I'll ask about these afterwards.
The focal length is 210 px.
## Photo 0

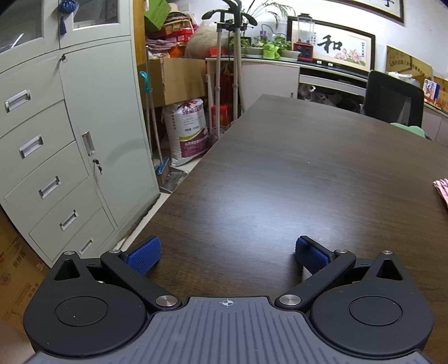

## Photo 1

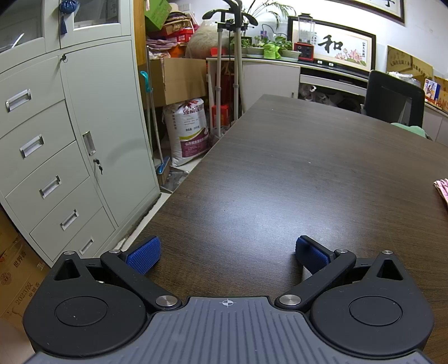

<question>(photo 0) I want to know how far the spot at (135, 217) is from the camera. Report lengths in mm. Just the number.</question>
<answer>1118</answer>
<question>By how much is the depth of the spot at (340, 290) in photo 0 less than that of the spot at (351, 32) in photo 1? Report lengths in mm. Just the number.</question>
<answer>1178</answer>
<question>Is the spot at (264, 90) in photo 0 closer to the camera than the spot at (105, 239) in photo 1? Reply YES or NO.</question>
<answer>NO</answer>
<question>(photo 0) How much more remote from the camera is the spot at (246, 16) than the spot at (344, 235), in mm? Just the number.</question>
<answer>858</answer>
